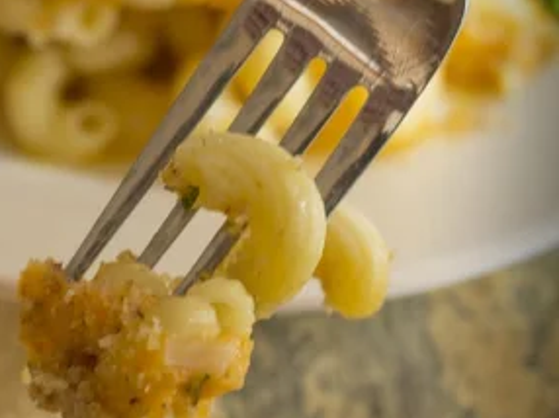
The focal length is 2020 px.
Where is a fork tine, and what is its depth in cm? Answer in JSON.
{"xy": [176, 125], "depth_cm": 26.8}
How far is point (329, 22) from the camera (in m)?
0.273
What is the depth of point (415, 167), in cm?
36.0
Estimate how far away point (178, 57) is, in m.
0.377
